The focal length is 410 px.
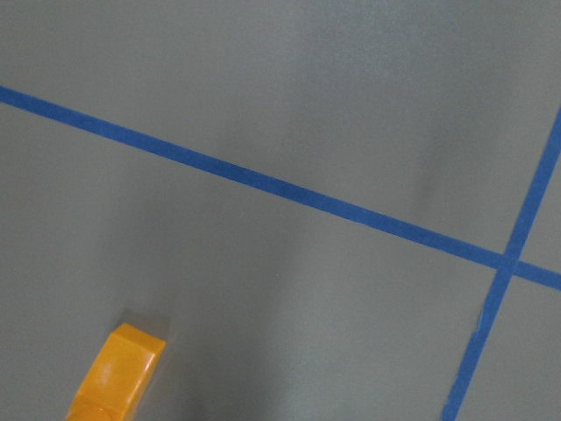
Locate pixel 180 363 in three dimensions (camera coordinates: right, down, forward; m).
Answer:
(-0.066, 0.101, 0.264)

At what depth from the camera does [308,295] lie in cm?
25.7

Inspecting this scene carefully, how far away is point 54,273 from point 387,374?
0.736 ft

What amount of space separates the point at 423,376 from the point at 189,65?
9.63 inches

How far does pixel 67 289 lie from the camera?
0.866 feet

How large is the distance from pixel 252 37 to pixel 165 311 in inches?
7.14

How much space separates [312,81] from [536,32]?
0.444 ft

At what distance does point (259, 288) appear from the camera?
258 millimetres

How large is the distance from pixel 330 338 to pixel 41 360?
19.2 centimetres

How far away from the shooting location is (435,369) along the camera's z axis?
25.7 cm

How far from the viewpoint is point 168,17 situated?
249mm

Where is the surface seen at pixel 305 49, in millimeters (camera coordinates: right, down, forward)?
(15, -97, 247)

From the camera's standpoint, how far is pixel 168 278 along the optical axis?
0.26m

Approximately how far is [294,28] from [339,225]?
0.406 feet

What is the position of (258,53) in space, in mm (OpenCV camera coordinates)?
(-14, -96, 248)

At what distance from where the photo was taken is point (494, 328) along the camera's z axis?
0.25 meters

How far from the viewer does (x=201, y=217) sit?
0.842 ft

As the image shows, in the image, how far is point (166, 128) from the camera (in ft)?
0.83
